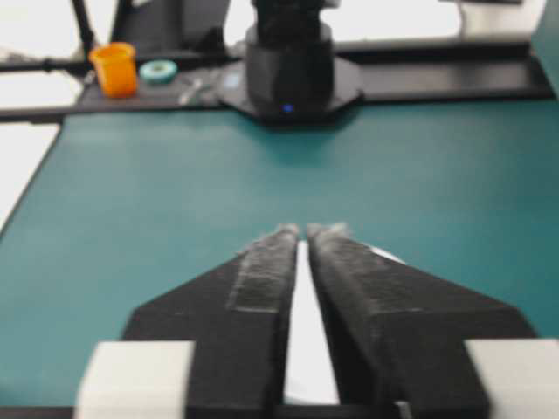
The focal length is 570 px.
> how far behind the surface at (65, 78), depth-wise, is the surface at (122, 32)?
The difference in camera distance, the surface at (122, 32) minus the surface at (65, 78), is 36.9 centimetres.
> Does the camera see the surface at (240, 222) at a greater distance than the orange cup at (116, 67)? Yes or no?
no
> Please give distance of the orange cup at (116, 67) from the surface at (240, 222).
Measured point to point, the orange cup at (116, 67) and the surface at (240, 222) are 36.3 centimetres apart.
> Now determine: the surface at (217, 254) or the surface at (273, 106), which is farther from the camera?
Between the surface at (217, 254) and the surface at (273, 106), the greater distance from the camera belongs to the surface at (273, 106).
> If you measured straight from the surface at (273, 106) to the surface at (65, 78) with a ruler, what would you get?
Taking depth into account, the surface at (273, 106) and the surface at (65, 78) are 36.4 centimetres apart.
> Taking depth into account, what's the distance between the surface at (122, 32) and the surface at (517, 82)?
The distance separating the surface at (122, 32) and the surface at (517, 82) is roughly 85.0 centimetres.
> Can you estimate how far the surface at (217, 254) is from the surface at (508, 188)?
Going straight from the surface at (508, 188) to the surface at (217, 254) covers 32.6 centimetres.
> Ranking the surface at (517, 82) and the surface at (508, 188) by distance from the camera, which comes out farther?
Looking at the surface at (517, 82) and the surface at (508, 188), the one further back is the surface at (517, 82).
